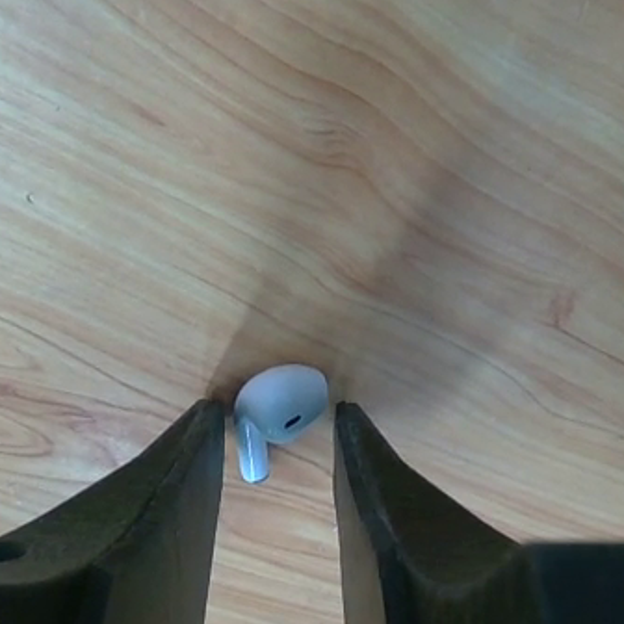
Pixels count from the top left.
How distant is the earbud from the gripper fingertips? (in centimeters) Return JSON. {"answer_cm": 0.8}
